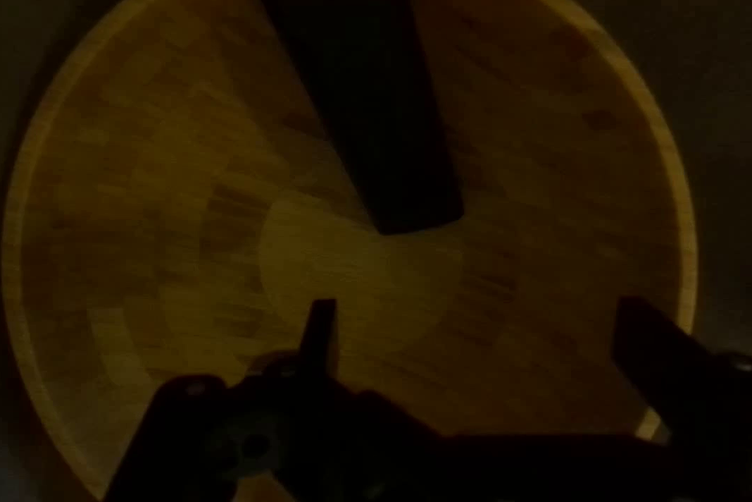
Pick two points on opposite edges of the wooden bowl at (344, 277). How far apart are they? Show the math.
True span ≈ 27.7 cm
Opposite edges: (4, 257), (687, 183)
Apparent span = √((687 − 4)² + (257 − 183)²) = 687 px
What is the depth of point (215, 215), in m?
0.304
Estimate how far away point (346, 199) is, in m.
0.326
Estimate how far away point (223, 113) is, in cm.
27.6
